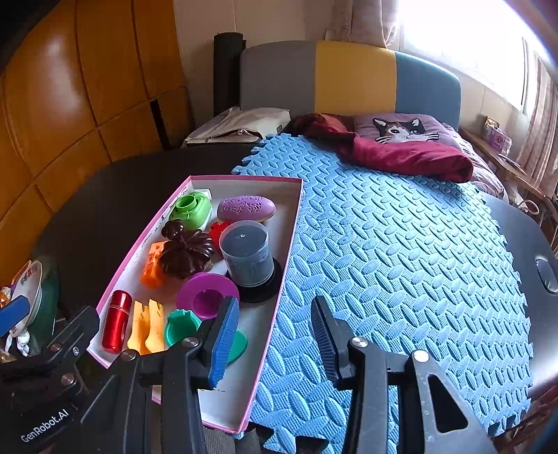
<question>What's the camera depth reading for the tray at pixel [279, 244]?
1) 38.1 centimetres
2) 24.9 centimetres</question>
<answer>2) 24.9 centimetres</answer>
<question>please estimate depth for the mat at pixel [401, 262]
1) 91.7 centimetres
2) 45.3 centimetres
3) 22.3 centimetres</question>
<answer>3) 22.3 centimetres</answer>
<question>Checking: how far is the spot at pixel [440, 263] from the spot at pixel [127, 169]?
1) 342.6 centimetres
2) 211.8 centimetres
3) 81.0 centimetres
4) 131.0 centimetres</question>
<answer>3) 81.0 centimetres</answer>
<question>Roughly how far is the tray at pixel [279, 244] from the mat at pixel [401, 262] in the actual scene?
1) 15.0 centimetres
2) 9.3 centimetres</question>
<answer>1) 15.0 centimetres</answer>
